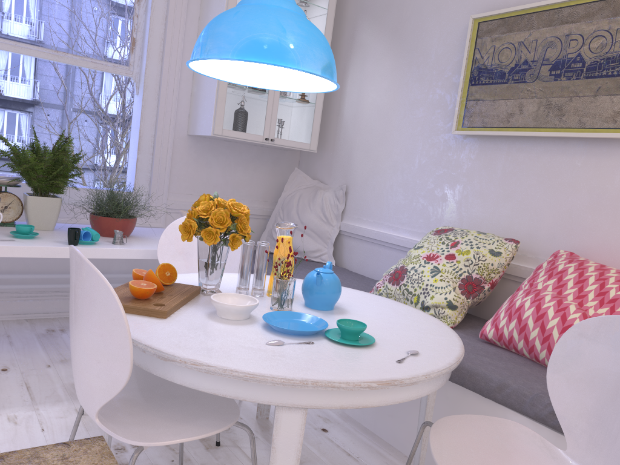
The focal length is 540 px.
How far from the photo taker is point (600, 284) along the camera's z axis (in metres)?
2.03

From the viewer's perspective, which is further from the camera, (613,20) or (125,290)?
(613,20)

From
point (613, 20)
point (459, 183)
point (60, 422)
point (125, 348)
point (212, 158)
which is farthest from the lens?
point (212, 158)

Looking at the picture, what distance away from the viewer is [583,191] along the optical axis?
2395mm

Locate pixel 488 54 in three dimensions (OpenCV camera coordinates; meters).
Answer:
(0.92, -0.91, 2.76)

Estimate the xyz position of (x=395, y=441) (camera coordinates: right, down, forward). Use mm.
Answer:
(356, 873, 2246)

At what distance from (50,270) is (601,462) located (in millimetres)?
3082

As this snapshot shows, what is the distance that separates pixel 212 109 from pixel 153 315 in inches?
83.0

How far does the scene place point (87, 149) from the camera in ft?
21.2

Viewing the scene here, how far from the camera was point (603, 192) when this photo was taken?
2325 mm

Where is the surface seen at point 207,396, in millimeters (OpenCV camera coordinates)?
(-285, 455, 1493)

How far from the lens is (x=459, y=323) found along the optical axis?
2.54m

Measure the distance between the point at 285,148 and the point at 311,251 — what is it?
77cm

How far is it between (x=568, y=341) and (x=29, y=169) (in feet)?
8.04

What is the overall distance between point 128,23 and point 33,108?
3232mm

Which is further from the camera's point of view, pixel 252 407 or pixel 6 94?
pixel 6 94

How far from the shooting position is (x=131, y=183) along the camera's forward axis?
11.8 feet

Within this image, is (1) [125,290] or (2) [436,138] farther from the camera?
(2) [436,138]

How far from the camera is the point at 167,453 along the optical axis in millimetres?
1974

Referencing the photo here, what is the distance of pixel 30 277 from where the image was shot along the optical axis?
3196 millimetres

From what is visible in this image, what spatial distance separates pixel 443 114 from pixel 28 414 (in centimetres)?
252

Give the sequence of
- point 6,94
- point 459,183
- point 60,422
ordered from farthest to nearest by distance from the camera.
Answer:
1. point 6,94
2. point 459,183
3. point 60,422

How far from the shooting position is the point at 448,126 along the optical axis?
3032 mm
